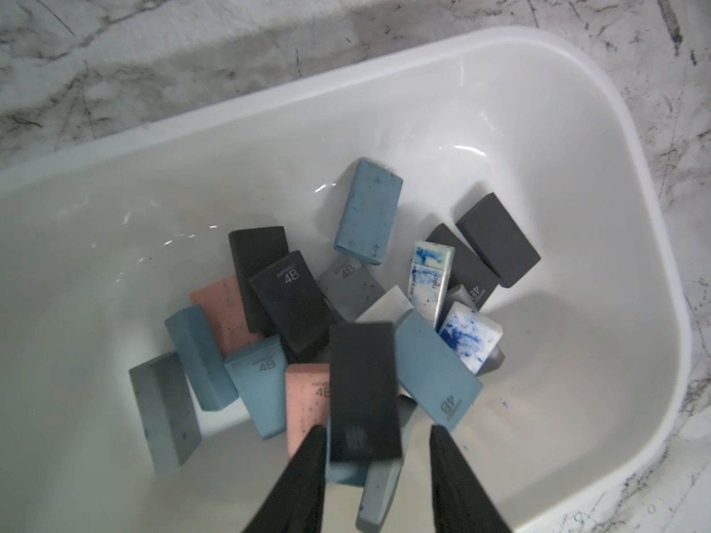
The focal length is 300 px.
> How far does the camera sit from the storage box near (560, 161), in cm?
I'd estimate 13.1 cm.
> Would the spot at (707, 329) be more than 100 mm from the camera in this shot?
Yep.
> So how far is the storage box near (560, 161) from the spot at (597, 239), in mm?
Around 38 mm.
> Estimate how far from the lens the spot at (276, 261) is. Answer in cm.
The spot at (276, 261) sits about 13.4 cm away.
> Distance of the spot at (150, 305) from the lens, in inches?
The depth is 5.7 in.
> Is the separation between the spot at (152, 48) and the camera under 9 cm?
Nope.
